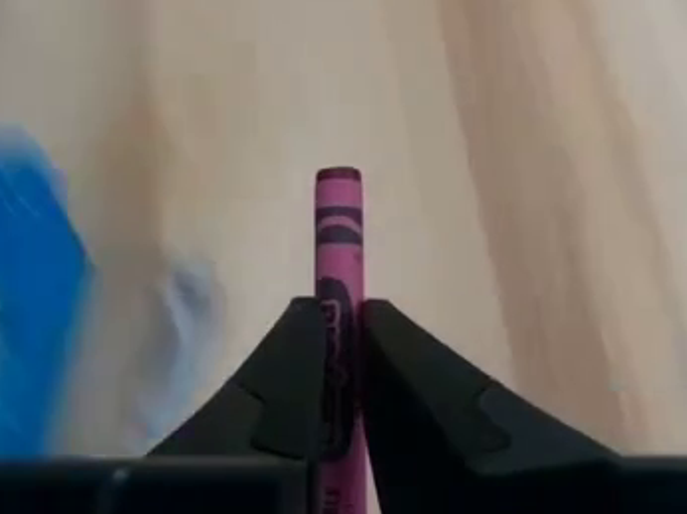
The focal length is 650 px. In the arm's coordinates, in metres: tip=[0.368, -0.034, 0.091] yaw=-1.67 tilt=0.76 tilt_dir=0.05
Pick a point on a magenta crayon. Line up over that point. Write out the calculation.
Magenta crayon: pixel (336, 249)
Where the gripper would land: (362, 395)
Offset right in the image: about -0.001 m
Offset up in the image: about 0.010 m
Image right, in the arm's axes = (cos(yaw), sin(yaw)) = (cos(-1.67), sin(-1.67)) = (-0.099, -0.995)
Image up, in the arm's axes = (-sin(yaw), cos(yaw)) = (0.995, -0.099)
Move = offset right * image right + offset up * image up = -0.001 * (-0.099, -0.995) + 0.010 * (0.995, -0.099) = (0.010, 0.000) m
New position = tip + move = (0.368, -0.034) + (0.010, 0.000) = (0.378, -0.034) m
Distance to move = sqrt(0.010^2 + 0.000^2) = 0.010 m
Already lined up (within 0.02 m)? 0.010 < 0.02, so yes
